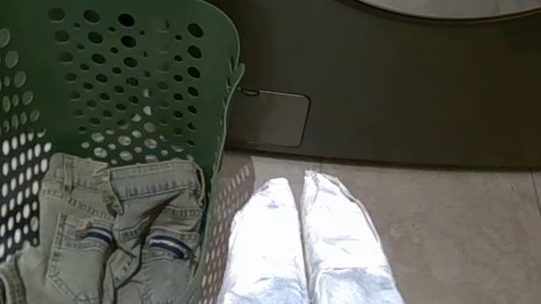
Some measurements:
Prompt: Which one's nearer, pixel x=86, y=149 or pixel x=117, y=20?
Response: pixel x=117, y=20

Prompt: How far does the camera sit from pixel x=518, y=233? I need it in centimetres. A rough figure will do.
Response: 88 centimetres

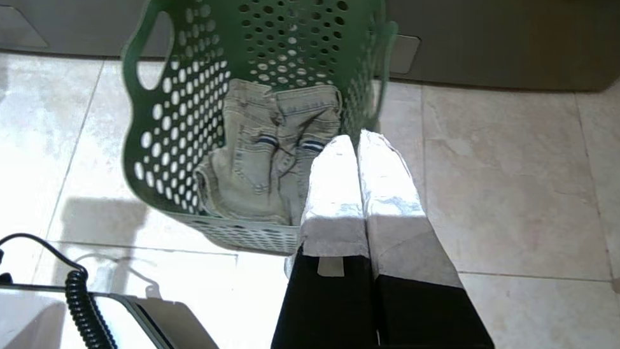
Prompt: Which one's nearer, pixel x=512, y=198 or pixel x=147, y=99?
Response: pixel x=147, y=99

Prompt: How far does the camera sit from the basket at x=218, y=61? I need it in centimetres. A rough figure will do.
Response: 68 centimetres

